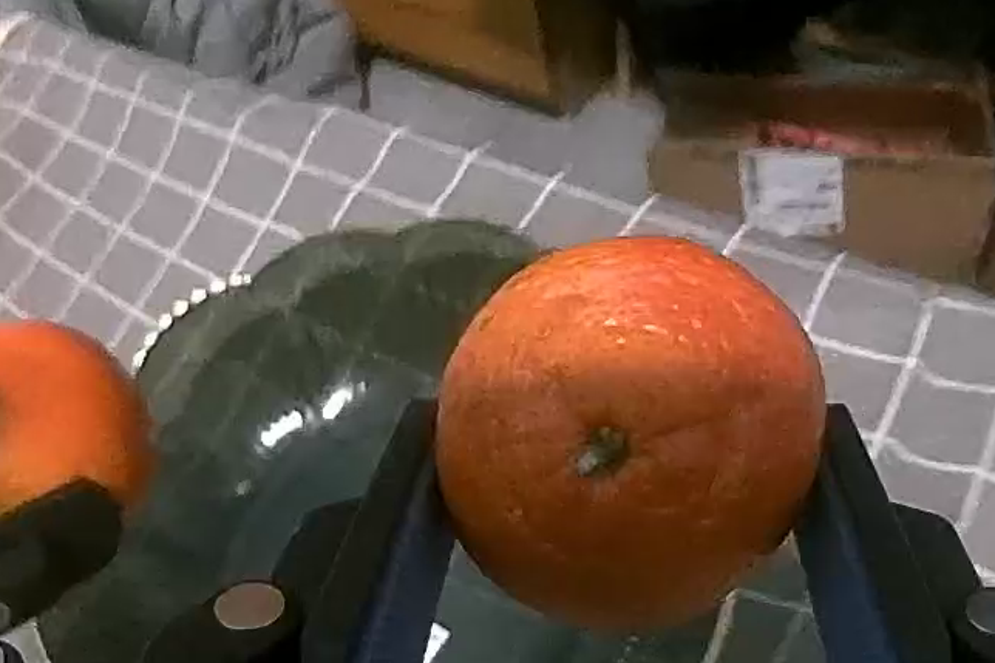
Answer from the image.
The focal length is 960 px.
Question: In image coordinates, is the larger orange at x=634, y=408 located right or left of the white barcode sticker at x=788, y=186?
Answer: left

Question: Does the larger orange at x=634, y=408 span less than 0.073 meters in width? Reply YES or NO.
Answer: YES

Question: From where the camera sits, is the larger orange at x=634, y=408 farther or closer than the white barcode sticker?
Answer: closer

Question: In the image, going from the larger orange at x=634, y=408 to the white barcode sticker, is the direction up or down?
Answer: up

